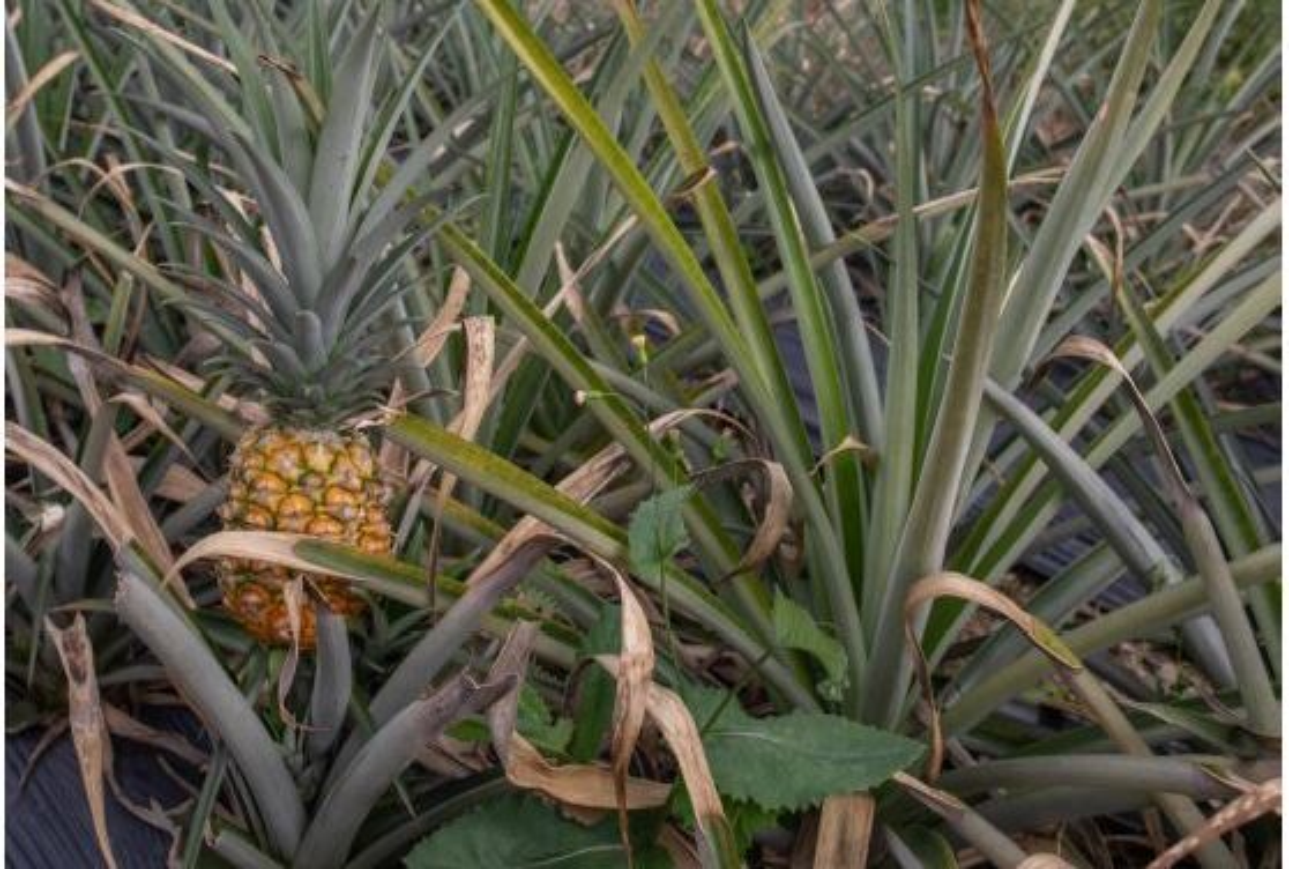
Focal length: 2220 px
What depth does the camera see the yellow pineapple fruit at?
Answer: 1.46 metres.
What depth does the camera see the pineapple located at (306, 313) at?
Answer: 1.43 metres.
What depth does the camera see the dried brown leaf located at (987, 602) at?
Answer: 1.38 metres.
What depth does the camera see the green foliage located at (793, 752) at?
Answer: 1.45 metres.
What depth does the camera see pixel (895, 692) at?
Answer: 1.56 metres.
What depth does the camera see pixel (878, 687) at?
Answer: 1.56 metres.
